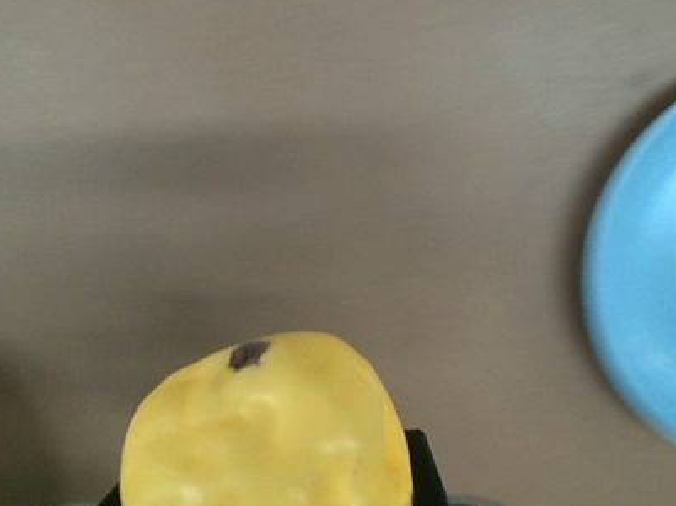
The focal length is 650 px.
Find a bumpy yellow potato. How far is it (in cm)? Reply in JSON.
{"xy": [268, 483], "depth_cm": 10.7}
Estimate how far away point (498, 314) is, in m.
0.33
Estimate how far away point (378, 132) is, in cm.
32.2
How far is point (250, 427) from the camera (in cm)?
11.0
